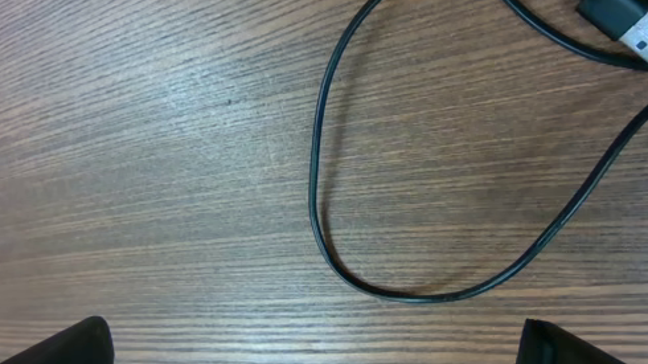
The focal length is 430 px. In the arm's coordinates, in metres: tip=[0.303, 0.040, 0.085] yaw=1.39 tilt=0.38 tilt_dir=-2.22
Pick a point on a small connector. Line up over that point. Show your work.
Small connector: at (618, 4)
Going straight down, the gripper lands at: (399, 210)
Gap right in the picture ≈ 0.065 m
Gap up in the picture ≈ 0.077 m
Picture right, in the arm's axes = (cos(yaw), sin(yaw)) = (cos(1.39), sin(1.39)) = (0.180, 0.984)
Picture up, in the arm's axes = (-sin(yaw), cos(yaw)) = (-0.984, 0.180)
Move = gap right · picture right + gap up · picture up = 0.065 · (0.180, 0.984) + 0.077 · (-0.984, 0.180) = (-0.064, 0.078) m
Target = tip + move = (0.303, 0.040) + (-0.064, 0.078) = (0.239, 0.118) m
Distance to move = √((-0.064)² + 0.078²) = 0.101 m
Lined up to begin with (within 0.02 m)? 0.101 ≥ 0.02, so no
